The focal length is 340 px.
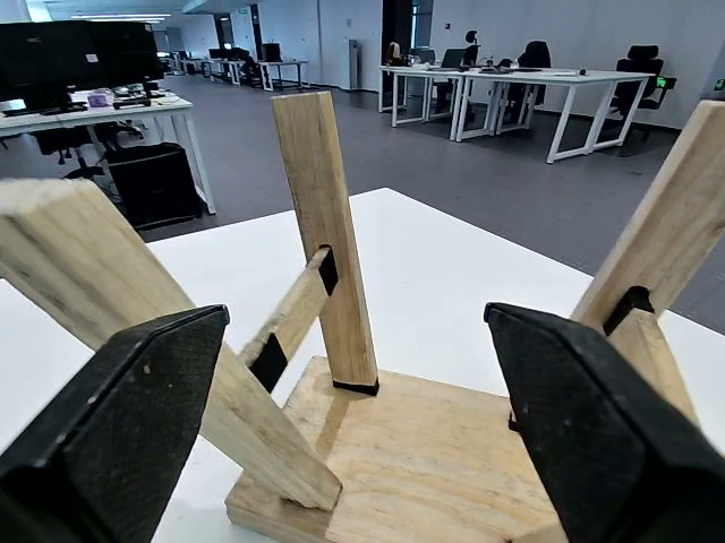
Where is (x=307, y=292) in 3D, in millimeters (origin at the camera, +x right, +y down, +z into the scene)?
(-28, 0, 183)

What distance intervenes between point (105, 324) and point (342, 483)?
0.582 feet

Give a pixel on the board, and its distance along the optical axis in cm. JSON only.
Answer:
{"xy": [420, 454], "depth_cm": 23.1}

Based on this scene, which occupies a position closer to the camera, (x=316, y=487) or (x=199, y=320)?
(x=199, y=320)

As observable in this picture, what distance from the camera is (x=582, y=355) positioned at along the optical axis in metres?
0.06

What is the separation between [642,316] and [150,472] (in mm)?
177

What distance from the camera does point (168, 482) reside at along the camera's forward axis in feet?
0.24

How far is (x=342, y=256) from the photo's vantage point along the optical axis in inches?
8.10

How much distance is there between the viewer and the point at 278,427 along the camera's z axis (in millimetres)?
153

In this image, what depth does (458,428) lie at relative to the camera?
0.25 meters

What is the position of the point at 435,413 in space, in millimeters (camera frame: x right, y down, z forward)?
(57, 91, 258)

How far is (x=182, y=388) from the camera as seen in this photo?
78 mm

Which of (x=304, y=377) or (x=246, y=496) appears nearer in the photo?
(x=246, y=496)

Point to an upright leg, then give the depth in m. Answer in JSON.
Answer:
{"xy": [323, 239], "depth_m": 0.202}

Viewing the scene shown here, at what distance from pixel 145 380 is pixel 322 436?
20.3 centimetres

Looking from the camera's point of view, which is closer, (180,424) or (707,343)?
(180,424)

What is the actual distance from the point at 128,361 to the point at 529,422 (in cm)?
8.4

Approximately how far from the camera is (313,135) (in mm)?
165

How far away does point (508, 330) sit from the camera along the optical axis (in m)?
0.09
